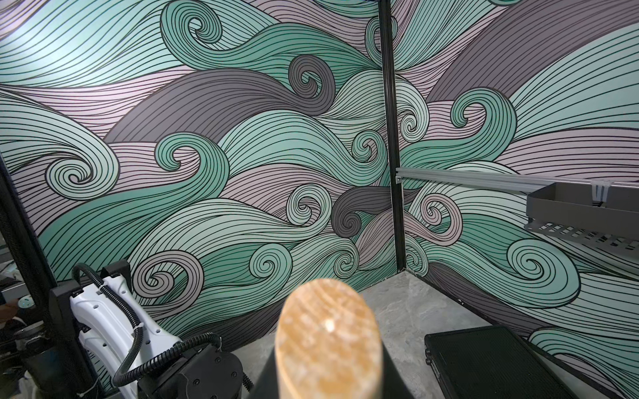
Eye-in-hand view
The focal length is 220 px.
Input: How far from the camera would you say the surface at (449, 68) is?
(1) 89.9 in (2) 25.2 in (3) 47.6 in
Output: (2)
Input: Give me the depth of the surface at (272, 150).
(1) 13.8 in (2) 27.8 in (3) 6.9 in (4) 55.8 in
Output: (2)
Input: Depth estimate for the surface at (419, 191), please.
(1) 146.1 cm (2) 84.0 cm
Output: (2)
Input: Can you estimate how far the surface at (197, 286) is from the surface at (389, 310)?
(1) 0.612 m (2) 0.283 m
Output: (1)
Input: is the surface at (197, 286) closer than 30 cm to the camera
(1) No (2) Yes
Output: (1)
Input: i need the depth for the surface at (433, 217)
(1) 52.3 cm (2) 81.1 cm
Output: (2)
